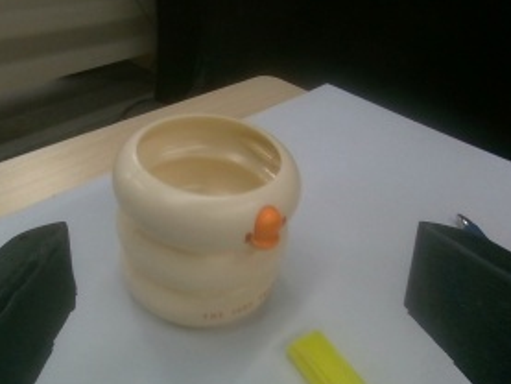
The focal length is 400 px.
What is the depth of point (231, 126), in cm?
24.2
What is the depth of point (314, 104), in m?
0.488
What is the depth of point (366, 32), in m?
0.638
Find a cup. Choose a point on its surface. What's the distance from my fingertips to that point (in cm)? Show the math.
Where the fingertips would meet: pixel (233, 242), depth ≈ 11.4 cm
Cup: pixel (209, 216), depth ≈ 18.5 cm
Ahead = object depth - fingertip depth = 18.5 - 11.4 = 7.1 cm
Right of the fingertips ≈ -0.5 cm
Down from the fingertips ≈ -0.7 cm
Total distance = sqrt(ahead^2 + right^2 + down^2) = sqrt(7.1^2 + (-0.5)^2 + (-0.7)^2) = 7.2 cm
